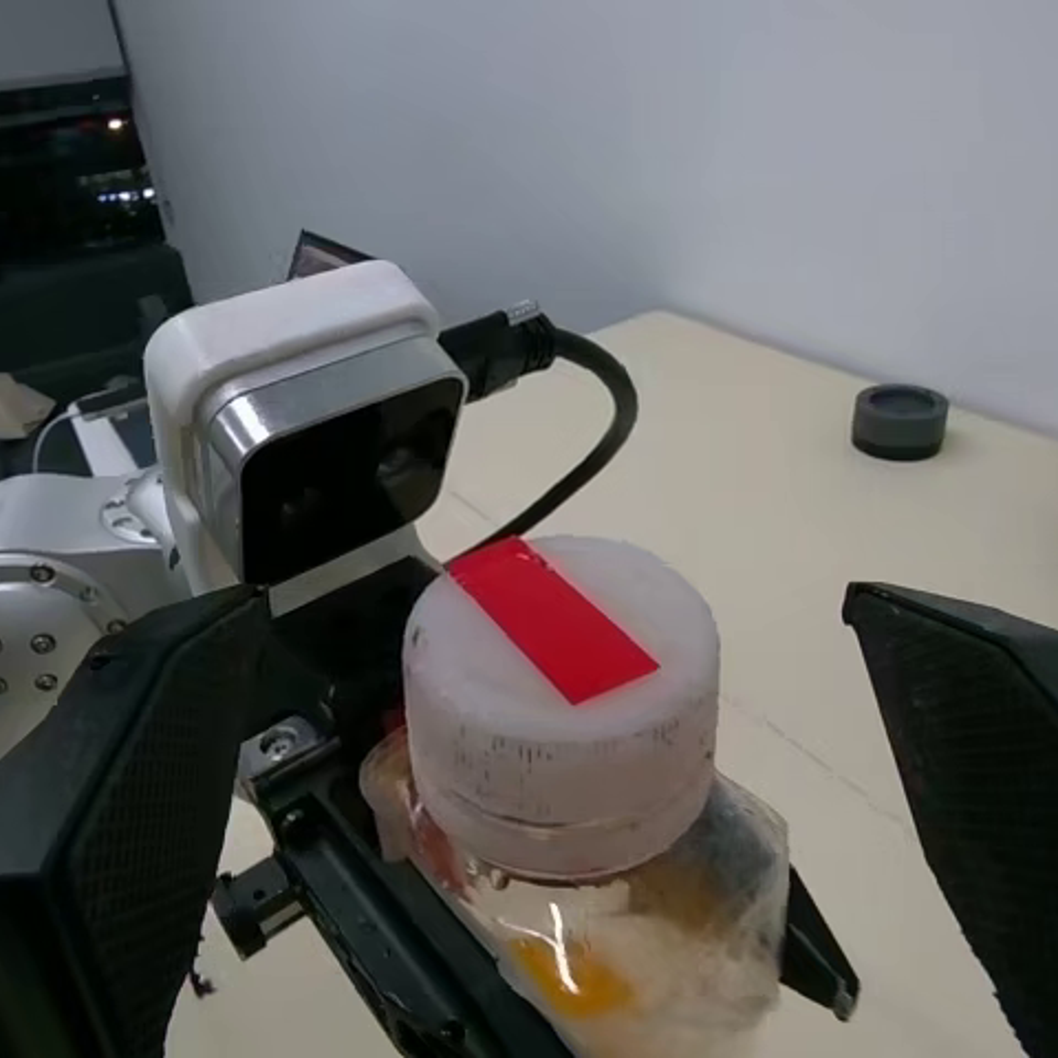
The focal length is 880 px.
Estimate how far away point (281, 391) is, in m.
0.131
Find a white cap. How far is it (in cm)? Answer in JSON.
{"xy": [552, 787], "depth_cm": 9.2}
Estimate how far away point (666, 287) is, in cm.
83.5
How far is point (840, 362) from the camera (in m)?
0.721
